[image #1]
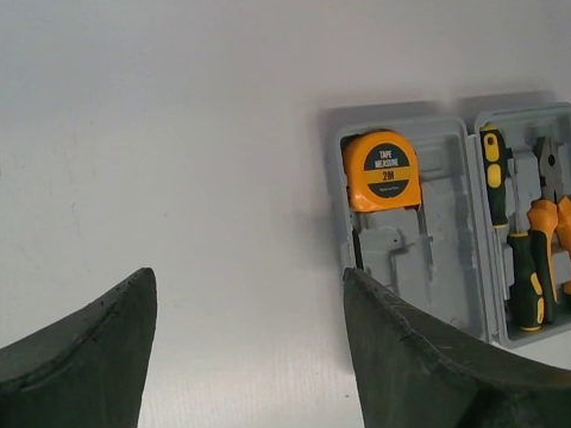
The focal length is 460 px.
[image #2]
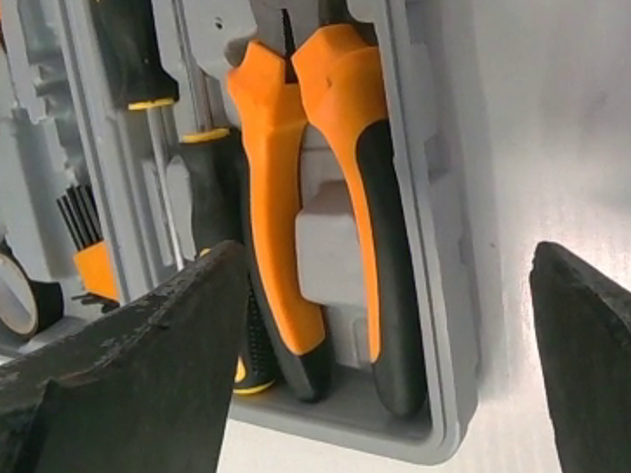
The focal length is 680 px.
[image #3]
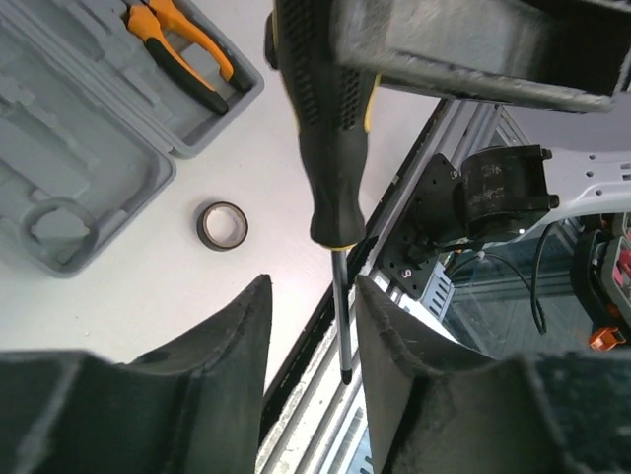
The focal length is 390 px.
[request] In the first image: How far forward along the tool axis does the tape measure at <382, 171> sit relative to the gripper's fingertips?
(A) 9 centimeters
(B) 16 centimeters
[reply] B
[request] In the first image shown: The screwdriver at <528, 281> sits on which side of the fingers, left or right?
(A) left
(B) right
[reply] B
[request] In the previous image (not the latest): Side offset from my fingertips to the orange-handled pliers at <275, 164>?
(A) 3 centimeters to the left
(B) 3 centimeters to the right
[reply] A
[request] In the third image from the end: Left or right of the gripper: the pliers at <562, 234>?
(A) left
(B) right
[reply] B
